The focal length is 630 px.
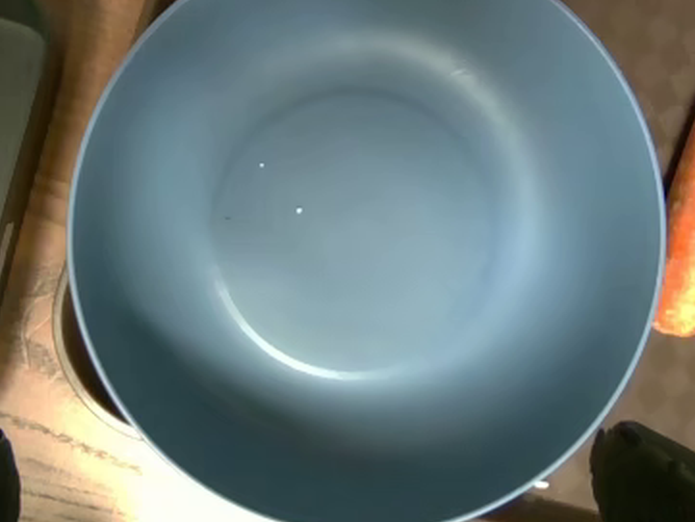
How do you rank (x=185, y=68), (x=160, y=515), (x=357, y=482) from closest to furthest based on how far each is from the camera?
(x=185, y=68)
(x=357, y=482)
(x=160, y=515)

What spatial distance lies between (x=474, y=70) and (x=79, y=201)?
0.153 m

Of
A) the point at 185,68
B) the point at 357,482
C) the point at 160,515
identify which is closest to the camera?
the point at 185,68

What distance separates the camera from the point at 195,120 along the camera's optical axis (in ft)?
0.736

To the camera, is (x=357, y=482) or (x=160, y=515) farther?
(x=160, y=515)

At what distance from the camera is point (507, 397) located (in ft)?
0.805

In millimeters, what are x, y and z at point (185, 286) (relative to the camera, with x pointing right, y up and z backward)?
(-62, -10, -236)

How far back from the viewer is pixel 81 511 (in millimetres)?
248

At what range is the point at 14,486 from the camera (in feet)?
0.310

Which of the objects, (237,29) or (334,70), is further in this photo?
(334,70)

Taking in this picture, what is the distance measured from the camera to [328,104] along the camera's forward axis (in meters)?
0.246

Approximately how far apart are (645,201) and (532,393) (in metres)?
0.080

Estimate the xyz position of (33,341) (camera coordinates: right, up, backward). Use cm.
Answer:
(-12.4, -3.2, -23.8)

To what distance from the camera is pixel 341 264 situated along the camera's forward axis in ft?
0.829

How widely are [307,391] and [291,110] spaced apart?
11.2cm

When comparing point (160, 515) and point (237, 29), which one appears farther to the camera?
point (160, 515)

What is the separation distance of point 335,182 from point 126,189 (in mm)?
82

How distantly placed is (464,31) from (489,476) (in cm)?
16.1

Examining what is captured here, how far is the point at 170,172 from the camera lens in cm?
22.5

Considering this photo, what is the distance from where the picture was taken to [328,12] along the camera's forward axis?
0.224 m

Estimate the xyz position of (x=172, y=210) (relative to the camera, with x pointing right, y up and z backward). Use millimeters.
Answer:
(-66, 19, -230)

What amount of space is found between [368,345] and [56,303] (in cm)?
12.3

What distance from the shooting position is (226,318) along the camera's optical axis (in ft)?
0.804
